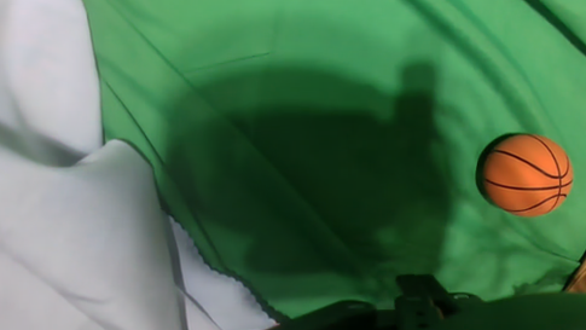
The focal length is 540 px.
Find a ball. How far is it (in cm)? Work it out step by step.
Position in the image: (527, 168)
Opposite edges: (528, 134), (528, 216)
Size in pixels = 216 - 134 = 82 px
True size ≈ 5.9 cm
Depth = focal length * true size / size in pixels = 540 * 5.9 / 82 = 38.9 cm
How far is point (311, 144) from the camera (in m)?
0.408
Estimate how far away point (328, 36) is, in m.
0.387
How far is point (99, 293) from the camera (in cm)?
32.4
